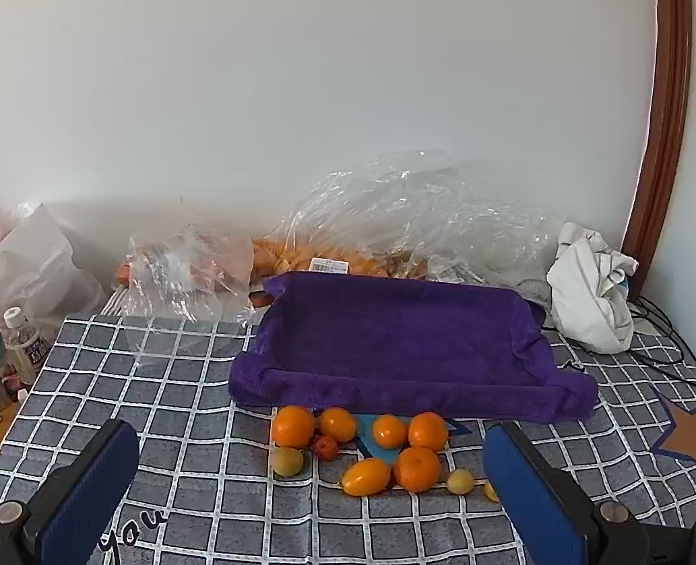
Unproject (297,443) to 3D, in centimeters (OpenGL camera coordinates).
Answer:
(-4.3, -14.1, -34.2)

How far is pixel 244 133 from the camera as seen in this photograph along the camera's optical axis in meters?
0.599

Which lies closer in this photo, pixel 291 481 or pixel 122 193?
pixel 291 481

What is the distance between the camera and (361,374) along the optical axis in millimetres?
446

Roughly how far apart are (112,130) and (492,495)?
72.2 centimetres

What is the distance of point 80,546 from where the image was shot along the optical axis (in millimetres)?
60

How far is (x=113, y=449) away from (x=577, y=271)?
612mm

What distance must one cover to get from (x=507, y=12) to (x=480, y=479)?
0.654 m

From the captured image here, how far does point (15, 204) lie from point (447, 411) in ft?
2.678

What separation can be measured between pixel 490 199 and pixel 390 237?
7.03 inches

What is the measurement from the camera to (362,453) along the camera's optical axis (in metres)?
0.363

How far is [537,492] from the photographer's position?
3.09 inches

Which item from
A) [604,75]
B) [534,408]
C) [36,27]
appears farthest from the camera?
[604,75]

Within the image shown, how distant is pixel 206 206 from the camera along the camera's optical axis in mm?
650

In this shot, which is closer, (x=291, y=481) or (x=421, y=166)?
(x=291, y=481)

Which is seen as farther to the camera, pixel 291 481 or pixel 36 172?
pixel 36 172

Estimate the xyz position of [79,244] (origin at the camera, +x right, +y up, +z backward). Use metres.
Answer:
(-0.499, 0.078, -0.657)

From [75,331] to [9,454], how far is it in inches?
7.70

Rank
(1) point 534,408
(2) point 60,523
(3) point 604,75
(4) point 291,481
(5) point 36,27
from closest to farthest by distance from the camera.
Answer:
(2) point 60,523 < (4) point 291,481 < (1) point 534,408 < (5) point 36,27 < (3) point 604,75

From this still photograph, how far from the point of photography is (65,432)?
323 mm

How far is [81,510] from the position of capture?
64 millimetres

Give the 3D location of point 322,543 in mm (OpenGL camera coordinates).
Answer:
(-16, -200, -273)

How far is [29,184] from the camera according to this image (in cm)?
58.7
